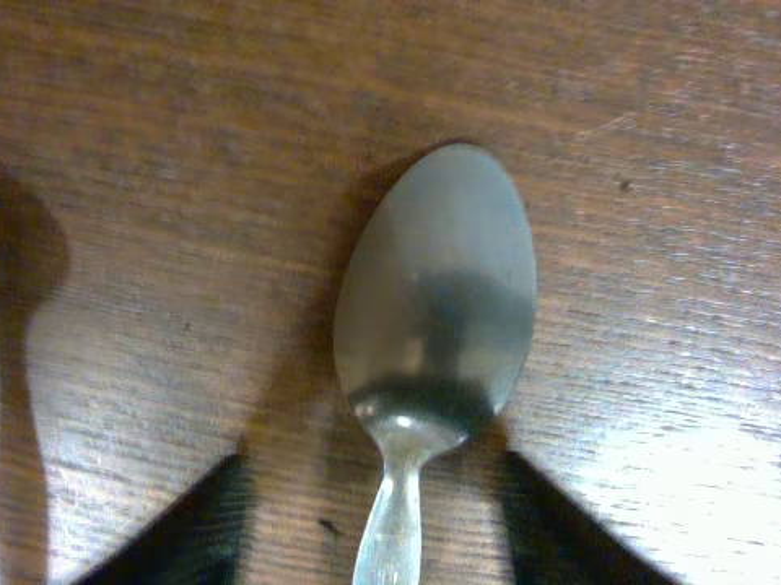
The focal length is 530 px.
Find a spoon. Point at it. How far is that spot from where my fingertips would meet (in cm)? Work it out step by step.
Where the fingertips would meet: pixel (372, 480), depth ≈ 9.5 cm
Spoon: pixel (435, 307), depth ≈ 7.4 cm
Forward = object depth - fingertip depth = 7.4 - 9.5 = -2.1 cm
Right of the fingertips ≈ 0.9 cm
Down from the fingertips ≈ -3.2 cm
Distance = √(forward² + right² + down²) = √((-2.1)² + 0.9² + (-3.2)²) = 3.9 cm
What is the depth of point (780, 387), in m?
0.091
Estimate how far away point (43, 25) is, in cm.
7.4
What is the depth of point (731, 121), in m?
0.077
